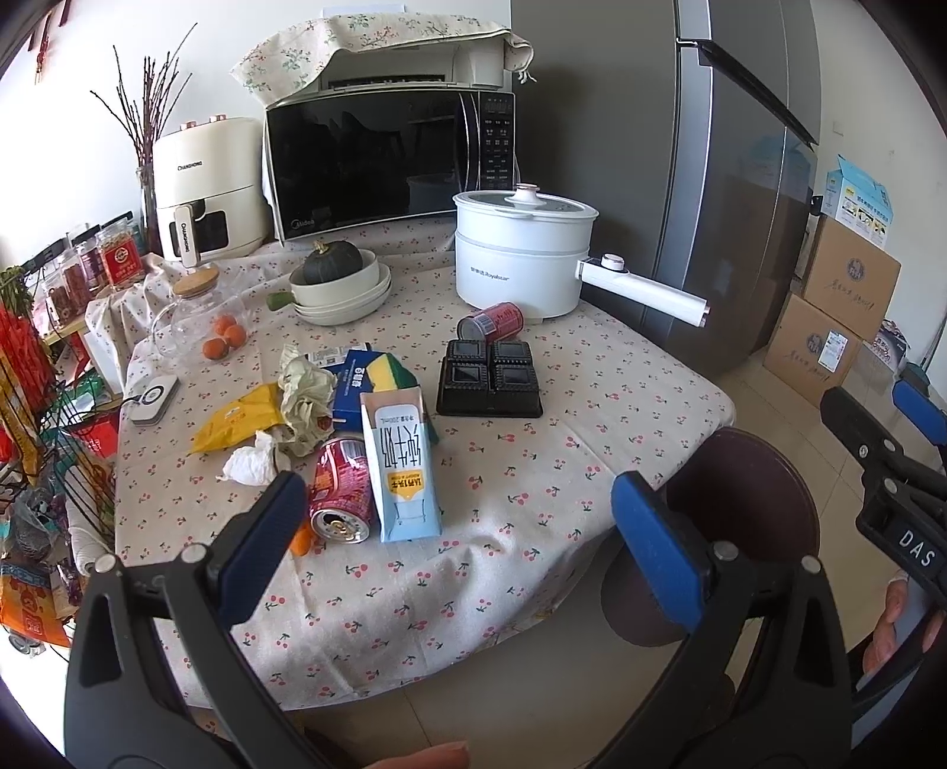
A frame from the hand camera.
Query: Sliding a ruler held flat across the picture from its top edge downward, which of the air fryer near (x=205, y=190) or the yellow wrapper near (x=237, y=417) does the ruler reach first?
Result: The air fryer.
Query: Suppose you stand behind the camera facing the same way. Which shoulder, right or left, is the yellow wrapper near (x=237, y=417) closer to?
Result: Left.
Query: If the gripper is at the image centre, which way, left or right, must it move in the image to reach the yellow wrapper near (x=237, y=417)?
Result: Left.
